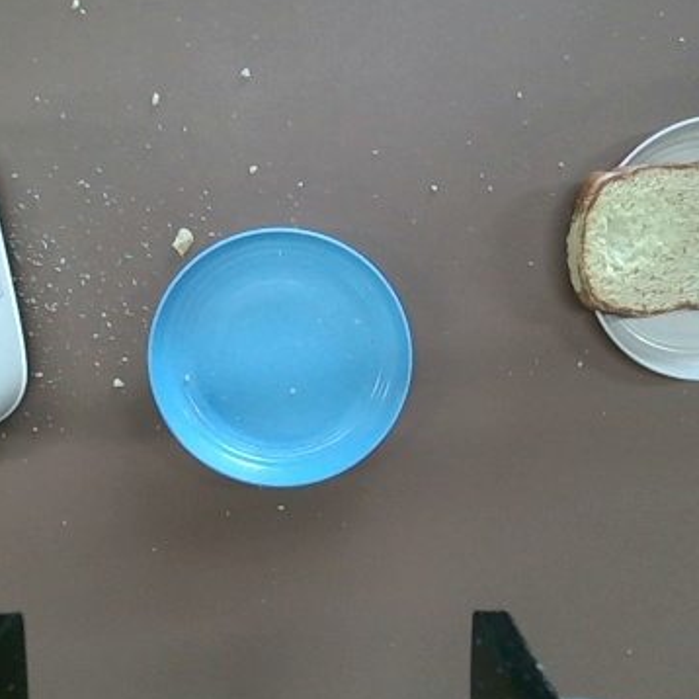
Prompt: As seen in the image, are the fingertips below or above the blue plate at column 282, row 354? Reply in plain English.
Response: The fingertips appear below the blue plate at column 282, row 354 in the image.

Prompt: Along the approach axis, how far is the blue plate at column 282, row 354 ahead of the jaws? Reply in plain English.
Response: To be level with the blue plate at column 282, row 354, the gripper must still advance 42.6 cm.

